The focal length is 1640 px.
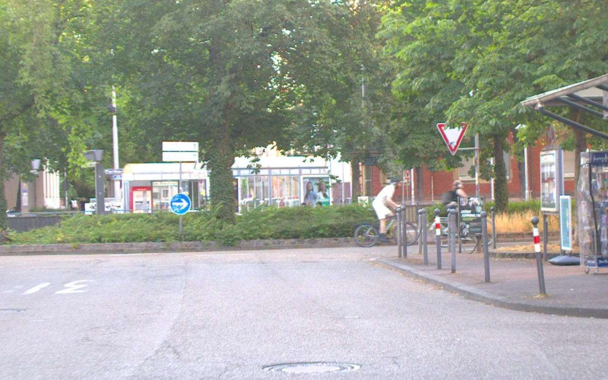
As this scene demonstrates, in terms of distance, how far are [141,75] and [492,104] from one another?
19.9 meters

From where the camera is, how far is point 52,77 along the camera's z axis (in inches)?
1781

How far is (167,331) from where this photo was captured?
57.3 feet

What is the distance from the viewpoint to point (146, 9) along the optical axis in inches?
1911

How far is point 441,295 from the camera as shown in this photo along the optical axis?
23634 millimetres

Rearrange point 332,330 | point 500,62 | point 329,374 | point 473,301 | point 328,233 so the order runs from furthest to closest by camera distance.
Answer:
point 328,233
point 500,62
point 473,301
point 332,330
point 329,374

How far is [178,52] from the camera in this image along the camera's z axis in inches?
1959

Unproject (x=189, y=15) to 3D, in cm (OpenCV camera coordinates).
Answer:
(-316, -479, 4532)

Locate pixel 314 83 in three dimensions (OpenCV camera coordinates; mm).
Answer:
(296, -2932, 45688)

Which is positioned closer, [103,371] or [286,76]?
[103,371]

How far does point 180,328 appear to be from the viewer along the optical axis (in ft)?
58.9

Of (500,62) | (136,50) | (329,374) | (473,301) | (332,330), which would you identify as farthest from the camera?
(136,50)

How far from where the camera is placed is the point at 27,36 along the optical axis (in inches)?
1854

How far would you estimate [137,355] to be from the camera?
49.0ft

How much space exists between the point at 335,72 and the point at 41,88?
921 cm

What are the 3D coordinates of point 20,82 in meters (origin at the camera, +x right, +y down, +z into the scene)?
(-8.19, -3.08, 47.40)

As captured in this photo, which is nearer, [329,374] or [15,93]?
[329,374]

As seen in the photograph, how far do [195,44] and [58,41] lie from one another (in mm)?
4847

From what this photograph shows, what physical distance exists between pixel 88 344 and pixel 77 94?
97.3 ft

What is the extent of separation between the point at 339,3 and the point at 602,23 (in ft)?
41.1

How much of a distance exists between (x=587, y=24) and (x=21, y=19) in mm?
21919

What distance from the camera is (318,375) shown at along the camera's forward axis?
1312 centimetres

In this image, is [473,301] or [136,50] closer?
[473,301]
